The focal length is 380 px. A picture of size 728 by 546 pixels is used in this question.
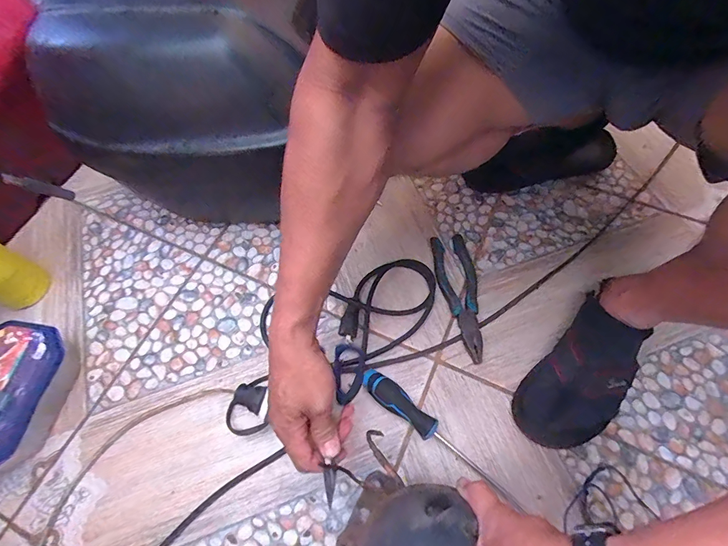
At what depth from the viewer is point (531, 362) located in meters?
0.540

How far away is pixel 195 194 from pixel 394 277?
0.323 meters

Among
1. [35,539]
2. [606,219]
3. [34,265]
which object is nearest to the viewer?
[35,539]

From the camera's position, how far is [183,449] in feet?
1.642

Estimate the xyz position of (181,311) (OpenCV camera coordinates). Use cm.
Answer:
(-28.0, 6.0, 58.5)

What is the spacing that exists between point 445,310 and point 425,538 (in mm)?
315

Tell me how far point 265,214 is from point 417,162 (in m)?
0.295

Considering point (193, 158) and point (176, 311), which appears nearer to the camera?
point (193, 158)

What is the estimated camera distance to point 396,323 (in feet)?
1.846

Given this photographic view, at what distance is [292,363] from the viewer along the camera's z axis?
0.352m

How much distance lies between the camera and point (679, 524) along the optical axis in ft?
0.723

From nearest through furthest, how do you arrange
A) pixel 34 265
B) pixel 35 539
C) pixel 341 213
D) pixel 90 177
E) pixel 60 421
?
pixel 341 213, pixel 35 539, pixel 60 421, pixel 34 265, pixel 90 177

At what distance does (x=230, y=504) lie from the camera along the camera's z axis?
0.471 m

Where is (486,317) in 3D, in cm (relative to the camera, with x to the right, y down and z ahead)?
(18.3, 6.7, 57.3)

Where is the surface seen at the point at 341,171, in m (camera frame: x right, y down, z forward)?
(-0.019, -0.087, 0.329)

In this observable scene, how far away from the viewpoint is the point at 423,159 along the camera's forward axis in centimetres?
44.0

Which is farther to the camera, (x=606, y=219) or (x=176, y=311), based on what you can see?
(x=606, y=219)

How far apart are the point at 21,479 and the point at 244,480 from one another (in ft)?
0.944

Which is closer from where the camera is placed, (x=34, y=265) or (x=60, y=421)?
(x=60, y=421)

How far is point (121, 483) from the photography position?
19.10 inches

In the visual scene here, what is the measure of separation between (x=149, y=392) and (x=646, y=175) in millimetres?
903

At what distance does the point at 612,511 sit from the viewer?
17.95 inches

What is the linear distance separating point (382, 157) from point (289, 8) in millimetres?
267
